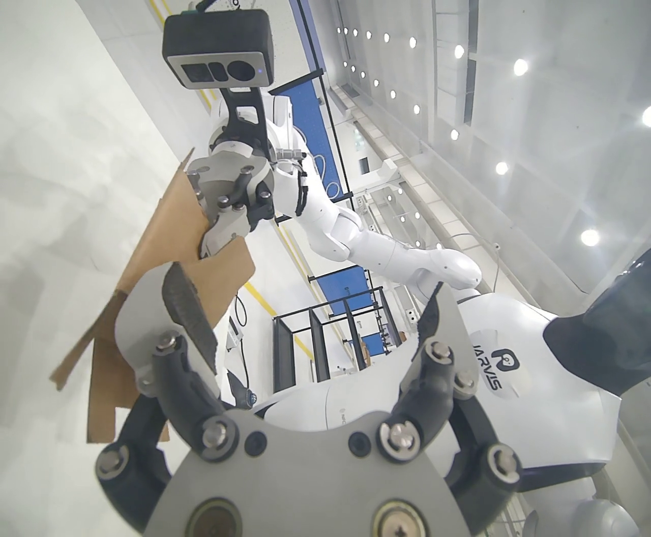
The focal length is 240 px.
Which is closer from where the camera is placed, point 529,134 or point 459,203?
point 529,134

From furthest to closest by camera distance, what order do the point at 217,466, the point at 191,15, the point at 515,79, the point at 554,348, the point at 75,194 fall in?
the point at 515,79
the point at 554,348
the point at 75,194
the point at 191,15
the point at 217,466

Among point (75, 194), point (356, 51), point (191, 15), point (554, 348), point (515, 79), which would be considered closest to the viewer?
point (191, 15)

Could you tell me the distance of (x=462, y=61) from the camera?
3.452 m

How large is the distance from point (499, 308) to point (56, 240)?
61.9 cm

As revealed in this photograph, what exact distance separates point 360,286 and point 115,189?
3.971 m

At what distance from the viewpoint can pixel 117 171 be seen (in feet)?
1.167

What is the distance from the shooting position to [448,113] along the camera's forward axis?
13.548ft

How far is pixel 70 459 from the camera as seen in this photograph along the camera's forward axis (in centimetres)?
19.8

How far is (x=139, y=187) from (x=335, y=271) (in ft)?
12.115

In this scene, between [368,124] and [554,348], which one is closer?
[554,348]

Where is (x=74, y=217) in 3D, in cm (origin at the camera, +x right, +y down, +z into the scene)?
(-28.1, -6.6, 27.2)

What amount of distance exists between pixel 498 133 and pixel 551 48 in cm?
117.5

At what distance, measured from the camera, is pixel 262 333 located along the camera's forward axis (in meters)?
2.107

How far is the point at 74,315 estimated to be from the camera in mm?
246

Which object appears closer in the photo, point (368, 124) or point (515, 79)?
point (515, 79)

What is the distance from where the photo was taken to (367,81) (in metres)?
5.820

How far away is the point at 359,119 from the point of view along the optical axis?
5.817 meters

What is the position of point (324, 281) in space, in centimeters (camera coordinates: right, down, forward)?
(22.2, 13.8, 409.1)

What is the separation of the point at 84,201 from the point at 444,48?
5.416 metres

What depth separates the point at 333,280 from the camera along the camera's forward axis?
13.418ft

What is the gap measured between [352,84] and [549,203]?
17.462 feet

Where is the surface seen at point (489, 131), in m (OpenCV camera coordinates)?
(2.698, -2.134, 3.502)
